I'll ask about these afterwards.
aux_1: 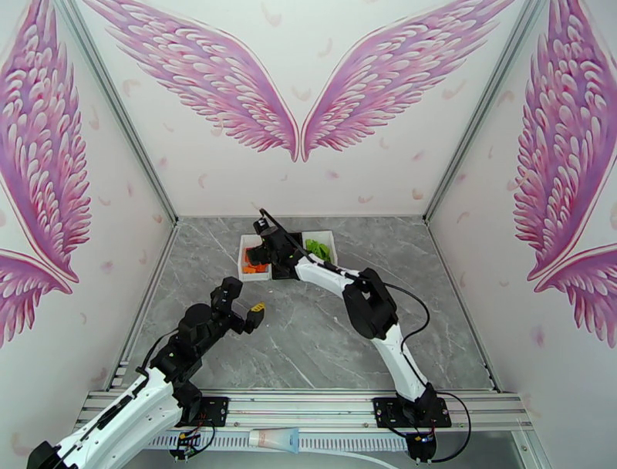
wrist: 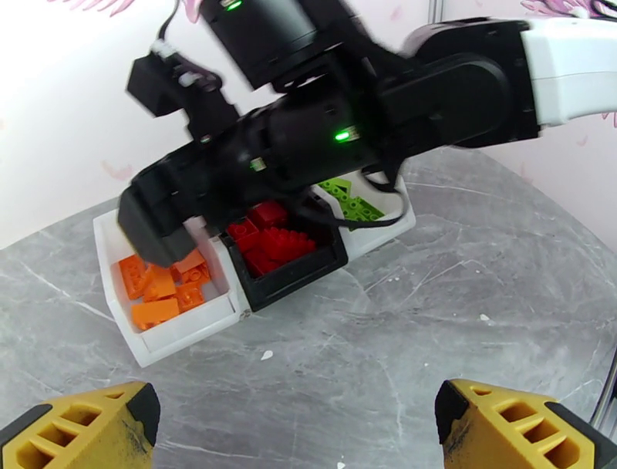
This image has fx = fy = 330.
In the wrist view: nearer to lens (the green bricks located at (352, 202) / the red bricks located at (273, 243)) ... the red bricks
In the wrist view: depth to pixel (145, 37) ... 38.9 cm
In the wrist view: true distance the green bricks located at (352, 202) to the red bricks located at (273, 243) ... 13.7 cm
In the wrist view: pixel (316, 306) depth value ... 34.1 cm
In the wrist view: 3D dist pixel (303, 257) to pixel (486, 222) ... 32.9 cm
